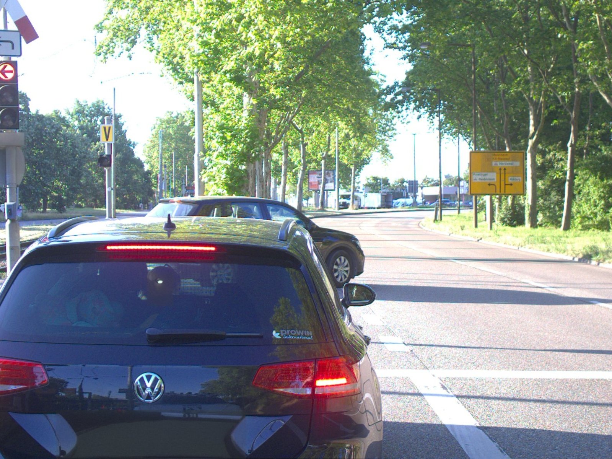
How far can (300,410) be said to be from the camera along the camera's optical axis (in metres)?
4.80

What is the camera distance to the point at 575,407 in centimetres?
1006

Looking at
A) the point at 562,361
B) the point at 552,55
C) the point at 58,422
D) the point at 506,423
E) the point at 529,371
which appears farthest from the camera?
the point at 552,55

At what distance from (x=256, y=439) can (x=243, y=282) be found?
59cm

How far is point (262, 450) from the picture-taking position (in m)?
4.72

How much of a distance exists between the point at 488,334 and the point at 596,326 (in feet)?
6.52

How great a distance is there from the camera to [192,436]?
4.72 m

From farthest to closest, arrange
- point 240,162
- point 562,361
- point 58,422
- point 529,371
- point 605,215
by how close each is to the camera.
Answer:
point 605,215, point 240,162, point 562,361, point 529,371, point 58,422

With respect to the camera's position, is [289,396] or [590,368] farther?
[590,368]

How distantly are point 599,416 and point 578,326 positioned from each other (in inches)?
291

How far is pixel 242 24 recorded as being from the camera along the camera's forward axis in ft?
133

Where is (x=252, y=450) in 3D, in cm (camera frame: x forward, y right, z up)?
(477, -20, -80)

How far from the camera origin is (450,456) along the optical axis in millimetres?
8055

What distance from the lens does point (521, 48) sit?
7639 cm

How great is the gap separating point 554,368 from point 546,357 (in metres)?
0.96

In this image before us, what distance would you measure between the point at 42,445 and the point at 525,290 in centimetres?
2029

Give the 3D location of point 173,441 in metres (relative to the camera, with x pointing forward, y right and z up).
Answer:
(4.73, -0.48, -0.76)

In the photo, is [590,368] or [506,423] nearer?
[506,423]

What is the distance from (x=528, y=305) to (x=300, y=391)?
52.3 feet

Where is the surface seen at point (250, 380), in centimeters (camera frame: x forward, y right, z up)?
(478, -20, -55)

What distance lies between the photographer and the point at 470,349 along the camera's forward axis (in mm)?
13936

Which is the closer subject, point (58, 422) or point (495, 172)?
point (58, 422)

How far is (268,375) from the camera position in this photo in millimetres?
4750
